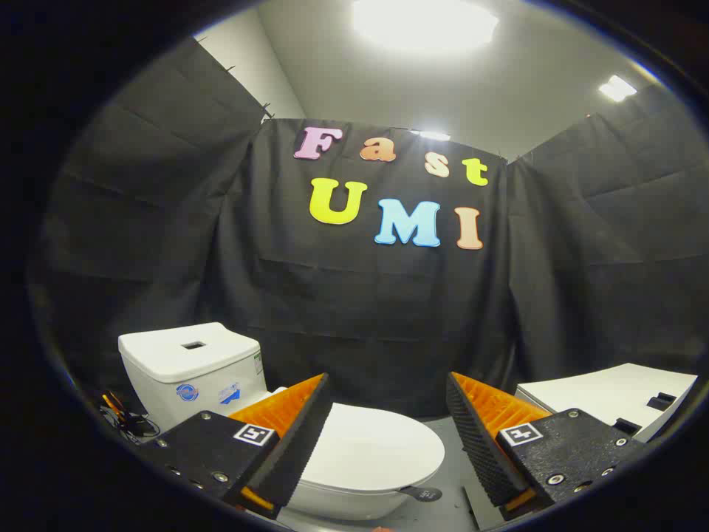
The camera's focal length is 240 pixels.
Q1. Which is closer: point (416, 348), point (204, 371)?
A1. Looks like point (204, 371).

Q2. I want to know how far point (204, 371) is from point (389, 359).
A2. Looks like 918 millimetres.

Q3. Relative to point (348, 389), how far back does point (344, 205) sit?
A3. Point (344, 205) sits 275 millimetres further back.

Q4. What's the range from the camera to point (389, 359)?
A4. 1082 millimetres or so.

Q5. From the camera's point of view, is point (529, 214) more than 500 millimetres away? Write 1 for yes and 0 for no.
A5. 1

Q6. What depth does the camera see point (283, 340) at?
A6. The camera is 1070 millimetres from point (283, 340).

